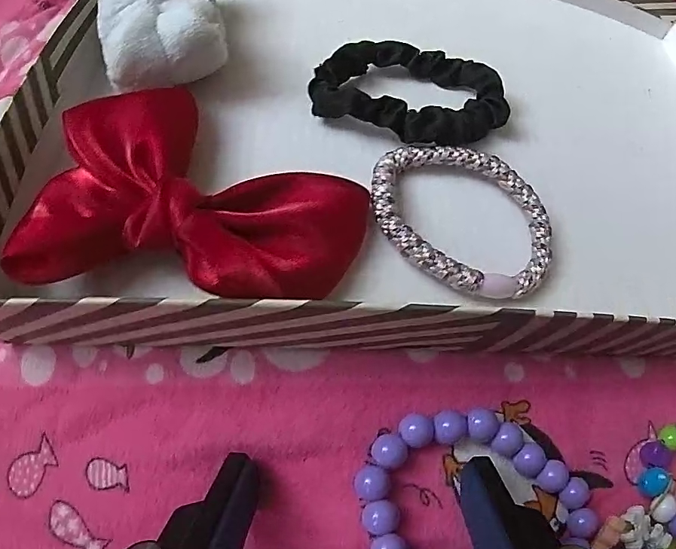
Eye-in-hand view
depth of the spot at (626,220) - 16 cm
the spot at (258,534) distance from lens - 11 cm
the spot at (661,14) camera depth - 21 cm
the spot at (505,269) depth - 14 cm
